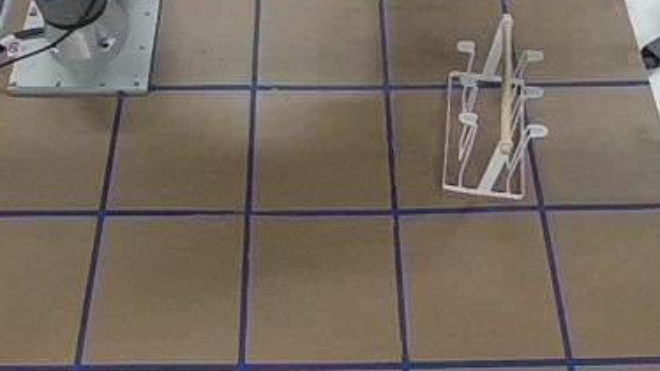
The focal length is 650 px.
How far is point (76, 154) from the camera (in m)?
1.118
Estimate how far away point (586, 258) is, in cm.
102.1
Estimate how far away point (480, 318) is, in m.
0.976
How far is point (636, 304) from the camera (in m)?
0.981
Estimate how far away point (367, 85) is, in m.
1.184
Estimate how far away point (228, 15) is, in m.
1.261
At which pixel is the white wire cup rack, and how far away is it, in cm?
(484, 108), 115.2 cm
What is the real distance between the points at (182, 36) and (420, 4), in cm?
46.4
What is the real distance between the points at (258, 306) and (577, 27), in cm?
78.5
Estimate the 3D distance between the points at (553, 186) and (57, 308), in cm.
81.0
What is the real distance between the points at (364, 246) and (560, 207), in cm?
32.7
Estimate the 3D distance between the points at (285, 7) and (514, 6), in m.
0.445
